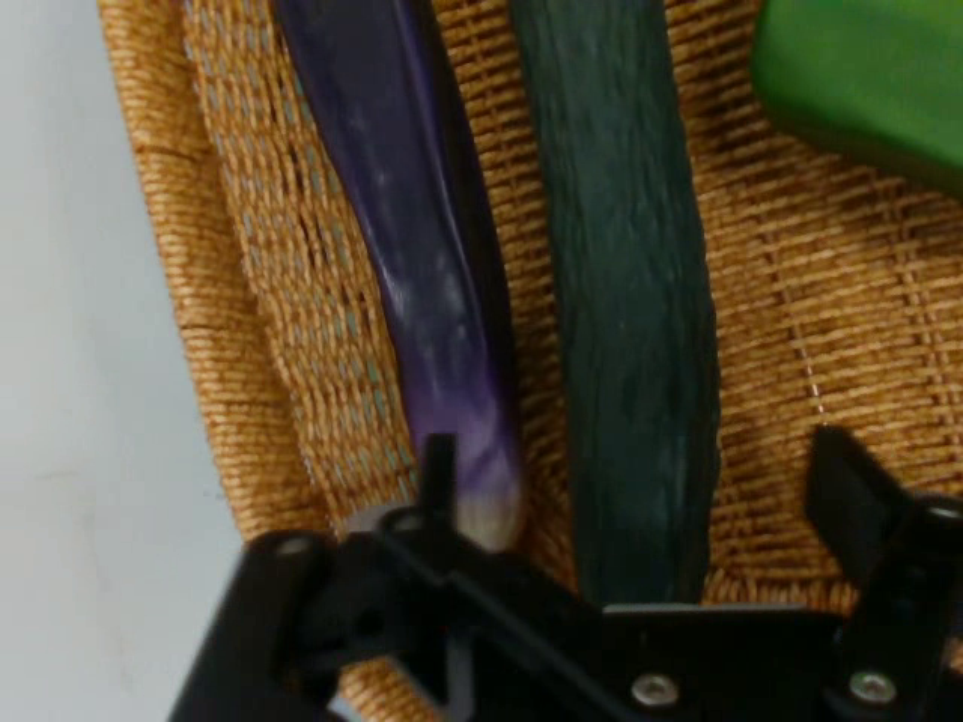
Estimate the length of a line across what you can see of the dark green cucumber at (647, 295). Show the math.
Real size ~ 3.3 cm
Edges: (558, 306), (709, 288)
Apparent size = sqrt((709 - 558)**2 + (306 - 288)**2) = 152 px
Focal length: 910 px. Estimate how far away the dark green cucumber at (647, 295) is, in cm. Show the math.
Depth = focal length * real size / apparent size = 910 * 3.3 / 152 = 19.8 cm
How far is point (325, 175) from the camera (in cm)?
26.8
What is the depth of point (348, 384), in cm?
25.7
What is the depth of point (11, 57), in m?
0.35
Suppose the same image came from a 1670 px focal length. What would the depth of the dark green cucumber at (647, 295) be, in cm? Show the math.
Depth = focal length * real size / apparent size = 1670 * 3.3 / 152 = 36.3 cm
